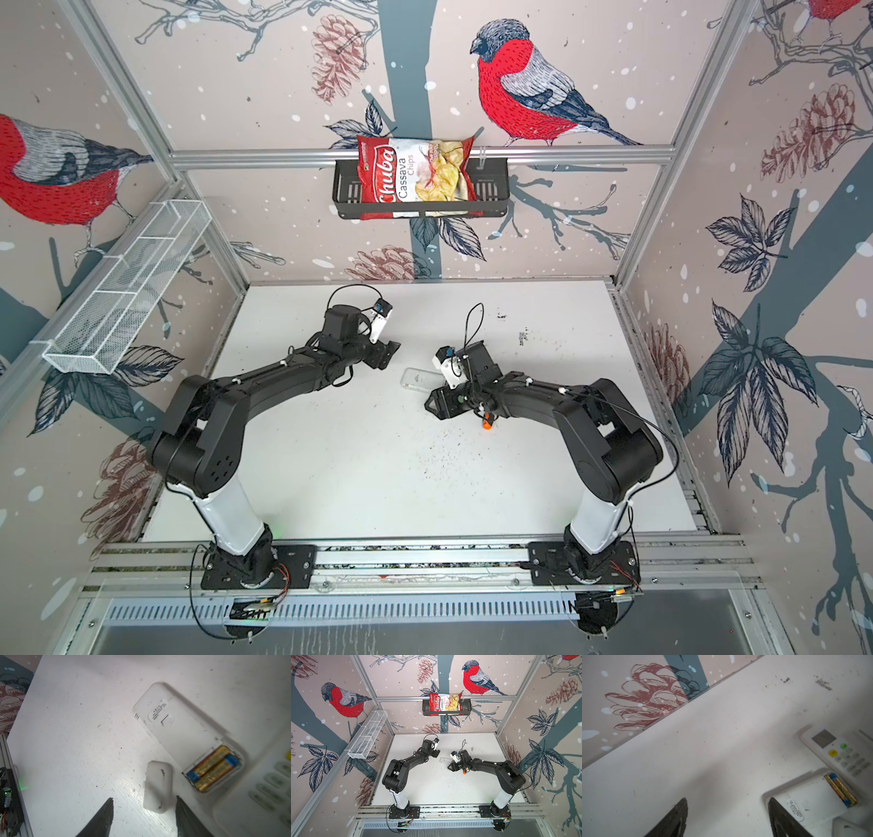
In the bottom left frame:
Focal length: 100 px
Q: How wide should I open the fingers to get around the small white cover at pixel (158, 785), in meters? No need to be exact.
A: Around 0.03m, I'd say.
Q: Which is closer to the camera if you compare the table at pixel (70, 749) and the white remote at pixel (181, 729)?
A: It looks like the white remote is nearer.
